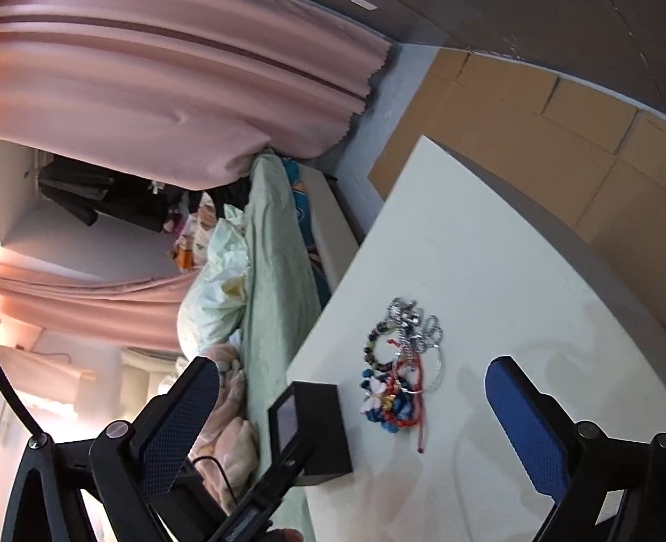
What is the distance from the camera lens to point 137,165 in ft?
4.527

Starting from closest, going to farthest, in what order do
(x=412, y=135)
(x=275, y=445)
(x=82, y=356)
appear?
(x=275, y=445)
(x=412, y=135)
(x=82, y=356)

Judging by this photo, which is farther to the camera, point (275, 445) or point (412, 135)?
point (412, 135)

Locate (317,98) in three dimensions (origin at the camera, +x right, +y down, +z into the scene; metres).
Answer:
(-0.086, -0.851, 1.468)

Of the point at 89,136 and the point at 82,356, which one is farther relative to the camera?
the point at 82,356

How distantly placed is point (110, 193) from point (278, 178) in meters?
1.504

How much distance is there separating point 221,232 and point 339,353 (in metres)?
1.057

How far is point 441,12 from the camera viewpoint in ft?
2.249

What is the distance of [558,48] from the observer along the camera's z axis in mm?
460

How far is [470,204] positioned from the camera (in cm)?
25.0

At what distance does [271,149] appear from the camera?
156.1 centimetres

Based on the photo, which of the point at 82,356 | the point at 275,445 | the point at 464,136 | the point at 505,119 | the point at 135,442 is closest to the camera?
the point at 135,442

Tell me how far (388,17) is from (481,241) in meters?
1.272

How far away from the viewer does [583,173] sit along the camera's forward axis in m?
0.520

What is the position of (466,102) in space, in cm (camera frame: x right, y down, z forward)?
(42.9, -55.0, 90.3)

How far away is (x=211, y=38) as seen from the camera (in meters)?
1.150

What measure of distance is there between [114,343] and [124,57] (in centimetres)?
208.0

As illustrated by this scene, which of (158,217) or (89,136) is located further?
(158,217)

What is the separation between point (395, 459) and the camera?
26.6cm

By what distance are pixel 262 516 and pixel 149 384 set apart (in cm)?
269.1

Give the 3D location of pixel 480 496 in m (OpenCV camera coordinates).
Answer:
(0.100, 0.158, 0.172)

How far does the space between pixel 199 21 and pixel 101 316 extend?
207.4cm

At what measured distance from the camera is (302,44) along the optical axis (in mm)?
1289
